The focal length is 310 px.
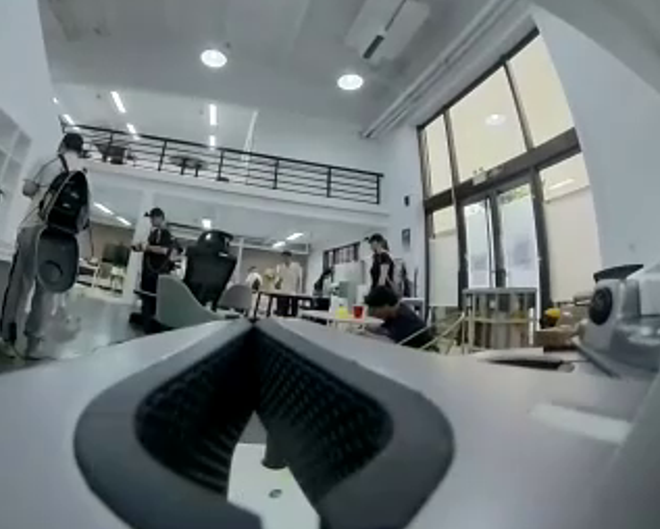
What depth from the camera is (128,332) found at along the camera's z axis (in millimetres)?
3178

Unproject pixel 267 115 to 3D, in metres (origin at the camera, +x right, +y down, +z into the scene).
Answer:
(-1.411, -3.532, 6.828)

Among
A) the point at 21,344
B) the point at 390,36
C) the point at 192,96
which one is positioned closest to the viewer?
the point at 21,344

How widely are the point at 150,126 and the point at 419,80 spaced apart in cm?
668.9

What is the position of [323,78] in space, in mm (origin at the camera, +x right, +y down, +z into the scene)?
(18, -4144, 6307)

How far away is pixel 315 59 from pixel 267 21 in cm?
138.1

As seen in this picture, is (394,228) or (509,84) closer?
(509,84)

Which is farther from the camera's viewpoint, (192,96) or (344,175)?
(344,175)

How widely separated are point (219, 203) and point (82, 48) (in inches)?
192.03

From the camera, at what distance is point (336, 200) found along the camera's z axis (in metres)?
6.845

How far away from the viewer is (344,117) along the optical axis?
6886 millimetres

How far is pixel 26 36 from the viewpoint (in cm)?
154.2

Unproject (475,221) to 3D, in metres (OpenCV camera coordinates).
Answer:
(2.477, -0.620, 5.345)

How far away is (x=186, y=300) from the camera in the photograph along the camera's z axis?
5.038ft

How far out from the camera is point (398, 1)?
12.794ft

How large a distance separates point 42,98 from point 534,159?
6.449m

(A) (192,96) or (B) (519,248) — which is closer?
(B) (519,248)

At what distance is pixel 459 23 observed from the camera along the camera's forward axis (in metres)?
4.369

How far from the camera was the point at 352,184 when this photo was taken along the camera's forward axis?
7216 mm

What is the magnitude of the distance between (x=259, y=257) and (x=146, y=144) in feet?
12.319

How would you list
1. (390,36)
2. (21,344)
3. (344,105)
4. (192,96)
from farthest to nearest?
(344,105) > (192,96) > (390,36) > (21,344)

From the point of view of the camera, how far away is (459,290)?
220.85 inches

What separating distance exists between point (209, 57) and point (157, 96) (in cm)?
235.0
